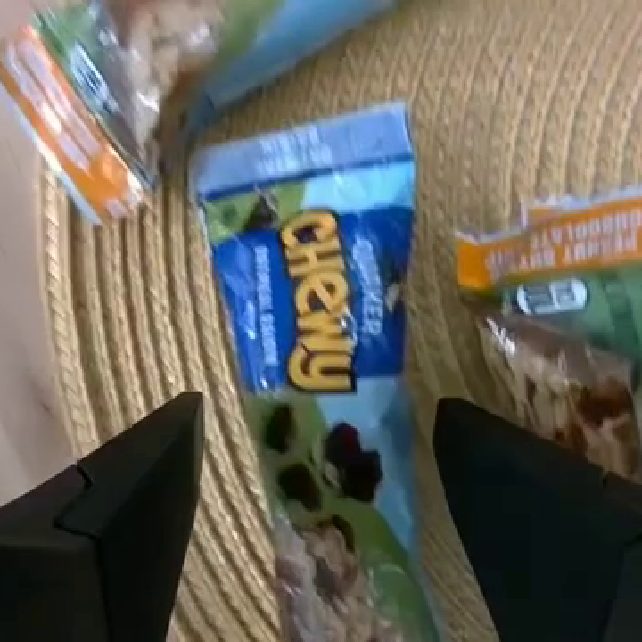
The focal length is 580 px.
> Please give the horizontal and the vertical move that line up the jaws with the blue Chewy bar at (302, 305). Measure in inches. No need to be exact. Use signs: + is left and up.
(0, 1)
